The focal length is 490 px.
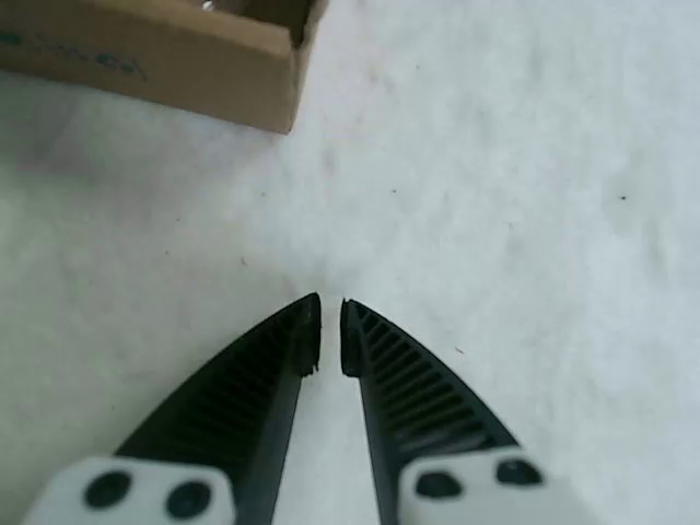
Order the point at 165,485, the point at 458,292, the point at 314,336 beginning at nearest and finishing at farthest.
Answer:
the point at 165,485 → the point at 314,336 → the point at 458,292

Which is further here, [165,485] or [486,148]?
[486,148]

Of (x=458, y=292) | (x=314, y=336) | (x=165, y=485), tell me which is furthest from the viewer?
(x=458, y=292)

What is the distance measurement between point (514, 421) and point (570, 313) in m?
0.04

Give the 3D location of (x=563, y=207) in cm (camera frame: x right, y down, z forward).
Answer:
(7.4, -2.0, 17.9)

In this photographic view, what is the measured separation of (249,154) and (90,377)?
8.3 cm

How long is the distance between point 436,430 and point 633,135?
15.0cm

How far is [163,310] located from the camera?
153mm

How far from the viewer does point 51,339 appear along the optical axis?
0.15 meters

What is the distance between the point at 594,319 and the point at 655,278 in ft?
0.10

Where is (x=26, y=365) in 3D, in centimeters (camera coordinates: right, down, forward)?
(-9.8, 3.0, 14.5)

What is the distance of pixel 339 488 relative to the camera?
15.3 centimetres

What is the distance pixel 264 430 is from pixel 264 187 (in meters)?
0.09

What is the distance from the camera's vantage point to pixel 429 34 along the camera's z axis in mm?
175

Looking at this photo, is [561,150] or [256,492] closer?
[256,492]

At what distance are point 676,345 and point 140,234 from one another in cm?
18.9

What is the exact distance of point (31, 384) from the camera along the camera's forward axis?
0.476ft

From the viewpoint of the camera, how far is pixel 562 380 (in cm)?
17.3

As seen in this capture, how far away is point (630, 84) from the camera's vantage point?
18.7cm

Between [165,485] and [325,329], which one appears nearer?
[165,485]

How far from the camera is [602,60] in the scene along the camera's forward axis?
186mm

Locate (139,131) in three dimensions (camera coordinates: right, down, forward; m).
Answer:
(-0.070, -0.041, 0.157)

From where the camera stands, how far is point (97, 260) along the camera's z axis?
0.15m
